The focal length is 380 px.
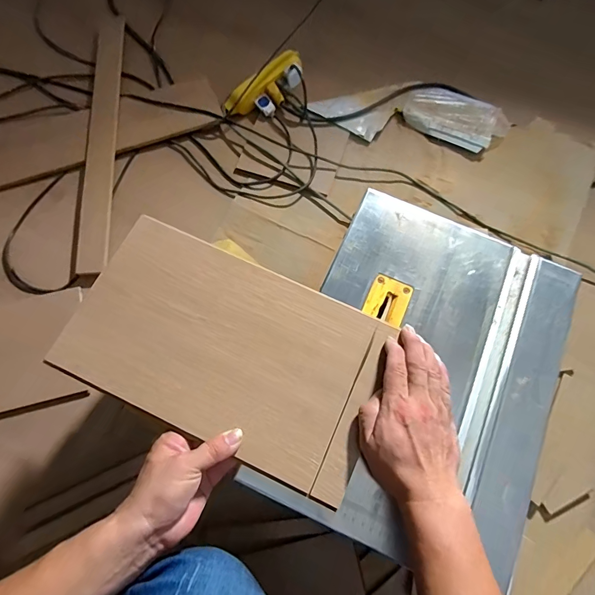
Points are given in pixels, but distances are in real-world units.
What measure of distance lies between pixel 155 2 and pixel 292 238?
84.3 cm

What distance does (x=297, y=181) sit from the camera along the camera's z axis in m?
0.84

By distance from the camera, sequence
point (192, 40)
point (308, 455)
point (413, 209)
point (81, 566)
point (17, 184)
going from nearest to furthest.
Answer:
1. point (81, 566)
2. point (308, 455)
3. point (413, 209)
4. point (17, 184)
5. point (192, 40)

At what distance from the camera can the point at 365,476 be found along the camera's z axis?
1.321 feet

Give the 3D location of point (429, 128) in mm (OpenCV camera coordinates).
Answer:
(311, -396, 888)

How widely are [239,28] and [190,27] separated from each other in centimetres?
20.1

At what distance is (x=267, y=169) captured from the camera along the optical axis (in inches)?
33.71

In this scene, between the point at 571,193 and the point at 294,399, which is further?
the point at 571,193

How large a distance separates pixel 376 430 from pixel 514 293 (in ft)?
0.86

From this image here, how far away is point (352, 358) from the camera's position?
0.43 m

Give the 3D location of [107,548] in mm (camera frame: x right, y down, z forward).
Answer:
(-163, 216, 326)

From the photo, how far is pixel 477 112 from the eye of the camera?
92.8 cm

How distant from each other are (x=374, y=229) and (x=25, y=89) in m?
0.97

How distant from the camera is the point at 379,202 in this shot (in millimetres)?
512

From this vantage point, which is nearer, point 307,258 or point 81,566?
point 81,566

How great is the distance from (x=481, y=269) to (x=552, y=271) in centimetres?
9.2

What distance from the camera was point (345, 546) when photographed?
24.08 inches

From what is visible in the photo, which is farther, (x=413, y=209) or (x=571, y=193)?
(x=571, y=193)

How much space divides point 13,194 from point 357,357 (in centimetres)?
87.5

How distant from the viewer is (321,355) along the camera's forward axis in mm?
431

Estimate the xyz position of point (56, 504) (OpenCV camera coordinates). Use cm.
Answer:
(-39.8, 34.2, 62.5)

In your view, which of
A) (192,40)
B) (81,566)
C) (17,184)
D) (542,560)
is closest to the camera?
(81,566)

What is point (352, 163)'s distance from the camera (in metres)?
0.87
